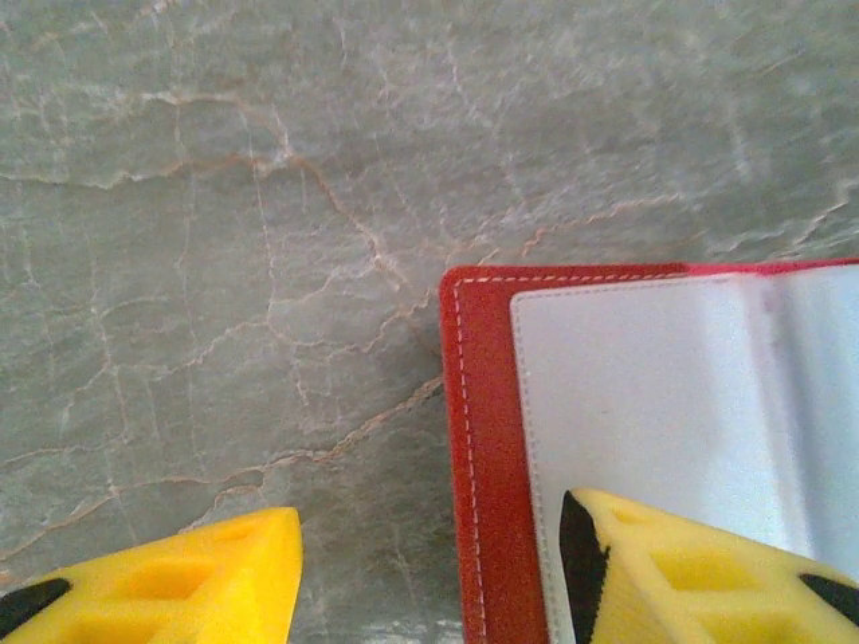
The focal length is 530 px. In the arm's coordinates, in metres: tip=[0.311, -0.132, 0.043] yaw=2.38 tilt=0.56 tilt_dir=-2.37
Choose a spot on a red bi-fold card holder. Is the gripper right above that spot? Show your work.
Red bi-fold card holder: at (642, 383)
Where the gripper would land: (427, 482)
Error right in the picture: about 0.045 m
Error up in the picture: about 0.024 m
Picture right, in the arm's axes = (cos(yaw), sin(yaw)) = (cos(2.38), sin(2.38)) = (-0.724, 0.690)
Picture up, in the arm's axes = (-sin(yaw), cos(yaw)) = (-0.690, -0.724)
Move = error right * picture right + error up * picture up = 0.045 * (-0.724, 0.690) + 0.024 * (-0.690, -0.724) = (-0.049, 0.014) m
Target = tip + move = (0.311, -0.132) + (-0.049, 0.014) = (0.262, -0.118) m
Distance to move = sqrt((-0.049)^2 + 0.014^2) = 0.051 m
Lined up (within 0.02 m)? 0.051 >= 0.02, so no
